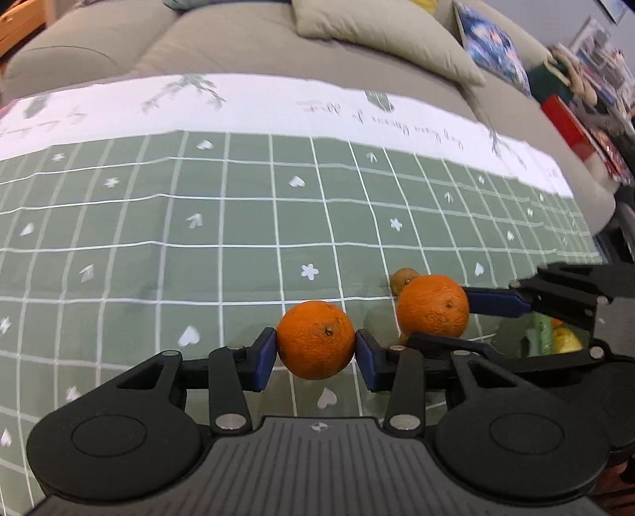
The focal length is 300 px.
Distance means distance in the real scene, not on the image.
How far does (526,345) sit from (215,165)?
0.32m

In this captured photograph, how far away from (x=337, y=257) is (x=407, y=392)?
0.612 ft

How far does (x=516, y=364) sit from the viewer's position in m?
0.10

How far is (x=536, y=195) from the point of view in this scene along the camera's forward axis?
0.43 metres

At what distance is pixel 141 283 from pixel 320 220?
0.17m

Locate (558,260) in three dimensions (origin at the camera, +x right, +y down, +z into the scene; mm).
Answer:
(384, -8, 360)

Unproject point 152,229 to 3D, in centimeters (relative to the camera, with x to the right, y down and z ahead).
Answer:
(-14.2, -3.0, 22.2)

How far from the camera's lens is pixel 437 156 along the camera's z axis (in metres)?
0.38

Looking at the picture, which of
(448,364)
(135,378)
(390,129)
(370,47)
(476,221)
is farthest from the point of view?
(370,47)

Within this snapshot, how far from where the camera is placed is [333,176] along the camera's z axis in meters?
0.30

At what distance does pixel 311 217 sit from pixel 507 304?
0.594 feet

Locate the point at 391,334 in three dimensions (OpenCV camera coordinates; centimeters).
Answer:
(6.0, 5.7, 23.5)

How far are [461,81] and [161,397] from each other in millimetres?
768

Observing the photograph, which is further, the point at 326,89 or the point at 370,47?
the point at 370,47

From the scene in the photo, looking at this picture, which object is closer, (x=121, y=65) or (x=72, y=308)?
(x=72, y=308)

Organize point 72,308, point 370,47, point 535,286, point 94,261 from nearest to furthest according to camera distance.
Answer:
1. point 535,286
2. point 72,308
3. point 94,261
4. point 370,47

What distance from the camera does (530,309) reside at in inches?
5.63

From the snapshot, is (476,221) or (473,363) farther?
(476,221)

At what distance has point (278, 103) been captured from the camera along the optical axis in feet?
1.13

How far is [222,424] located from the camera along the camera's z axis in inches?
2.25

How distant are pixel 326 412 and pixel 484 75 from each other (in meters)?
1.00

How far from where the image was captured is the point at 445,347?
14.4cm

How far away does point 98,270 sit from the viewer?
192 millimetres
